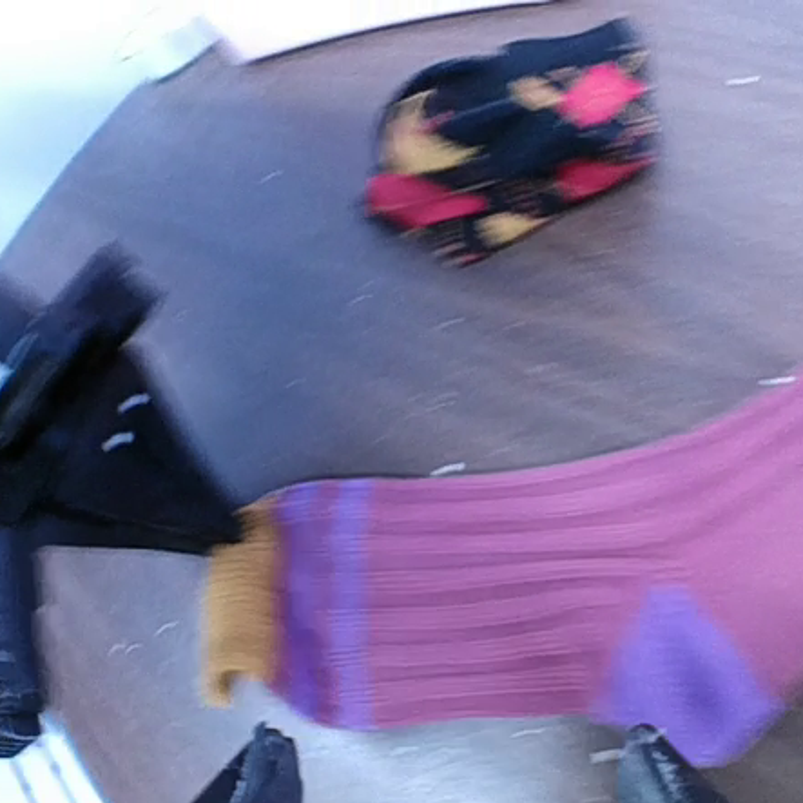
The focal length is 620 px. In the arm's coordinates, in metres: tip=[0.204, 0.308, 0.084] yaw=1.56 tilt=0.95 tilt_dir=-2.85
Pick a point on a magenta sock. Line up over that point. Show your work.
Magenta sock: pixel (667, 584)
Spot straight below the gripper: (559, 741)
Offset right in the image ≈ 0.034 m
Offset up in the image ≈ 0.040 m
Image right, in the arm's axes = (cos(yaw), sin(yaw)) = (cos(1.56), sin(1.56)) = (0.011, 1.000)
Image up, in the arm's axes = (-sin(yaw), cos(yaw)) = (-1.000, 0.011)
Move = offset right × image right + offset up × image up = 0.034 × (0.011, 1.000) + 0.040 × (-1.000, 0.011) = (-0.040, 0.034) m
New position = tip + move = (0.204, 0.308) + (-0.040, 0.034) = (0.164, 0.342) m
Length of the move = √((-0.040)² + 0.034²) = 0.052 m
Lined up already (within 0.02 m)? 0.052 ≥ 0.02, so no
